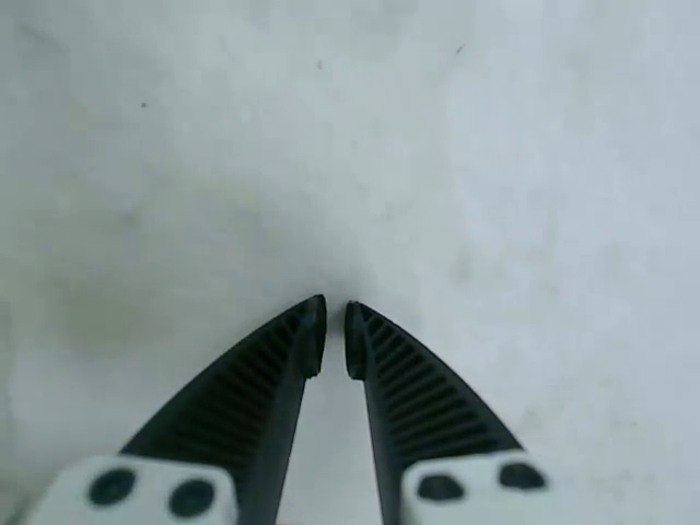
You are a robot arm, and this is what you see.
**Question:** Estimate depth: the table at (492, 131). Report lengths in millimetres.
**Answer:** 129 millimeters

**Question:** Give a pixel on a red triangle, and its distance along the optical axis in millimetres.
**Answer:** I can't spot any red triangle.

